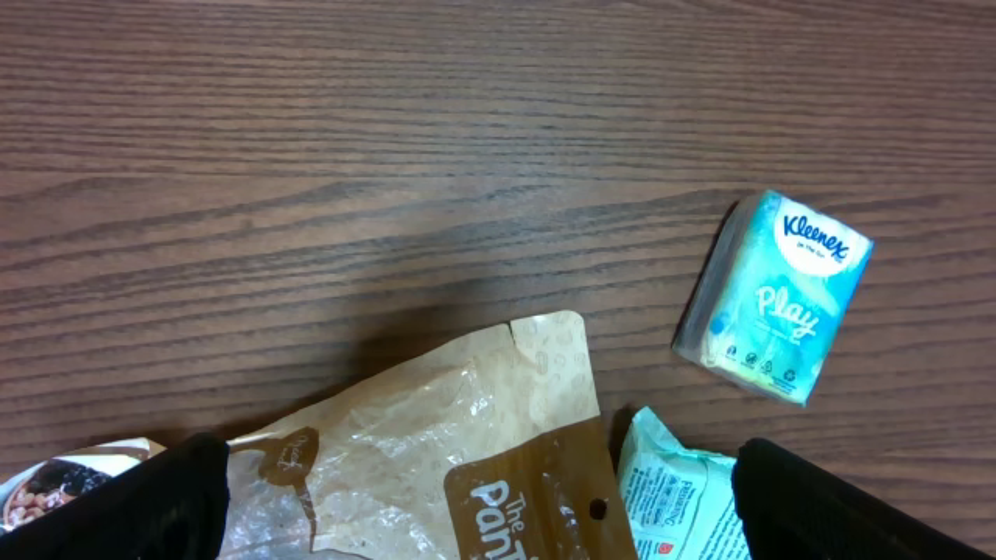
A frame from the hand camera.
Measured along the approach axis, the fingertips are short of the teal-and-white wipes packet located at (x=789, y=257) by 11.1 cm.
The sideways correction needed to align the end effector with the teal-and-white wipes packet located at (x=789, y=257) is 11.5 cm right.
